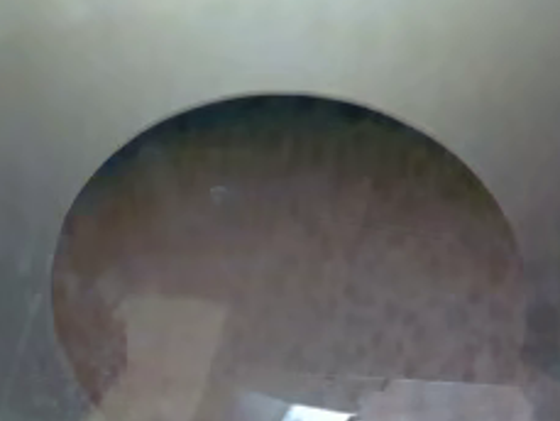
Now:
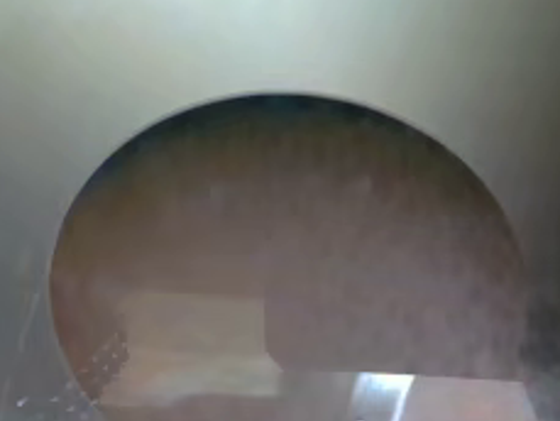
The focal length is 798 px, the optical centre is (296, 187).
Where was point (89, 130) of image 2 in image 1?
moved
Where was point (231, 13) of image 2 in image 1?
moved
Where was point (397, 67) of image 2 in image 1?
moved
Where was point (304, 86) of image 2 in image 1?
moved
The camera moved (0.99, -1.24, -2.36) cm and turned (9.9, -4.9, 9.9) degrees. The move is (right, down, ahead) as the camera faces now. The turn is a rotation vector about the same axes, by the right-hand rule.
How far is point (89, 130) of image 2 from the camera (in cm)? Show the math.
Same point in image 1: it moved, so can't triangulate
Depth: about 7.2 cm
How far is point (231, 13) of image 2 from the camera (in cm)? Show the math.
Same point in image 1: it moved, so can't triangulate
Depth: about 6.8 cm
